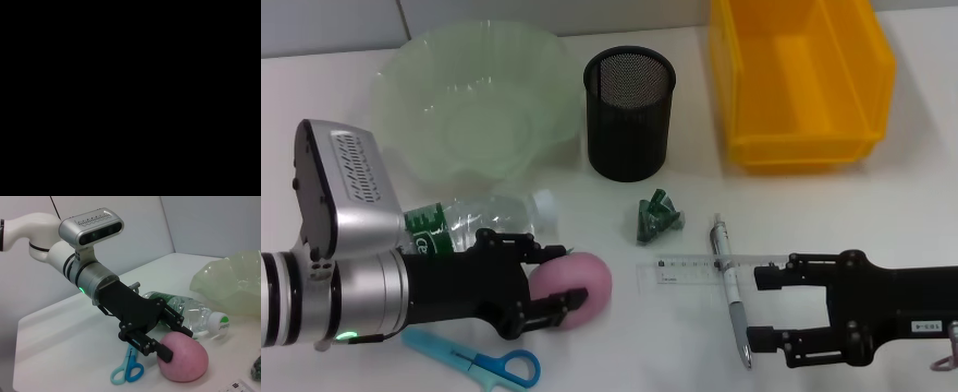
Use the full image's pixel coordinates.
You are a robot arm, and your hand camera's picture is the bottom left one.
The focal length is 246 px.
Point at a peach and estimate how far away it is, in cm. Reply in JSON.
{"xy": [183, 357], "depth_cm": 30.5}
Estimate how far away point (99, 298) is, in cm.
37.0
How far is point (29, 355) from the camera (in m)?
0.53
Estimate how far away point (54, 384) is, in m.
0.41
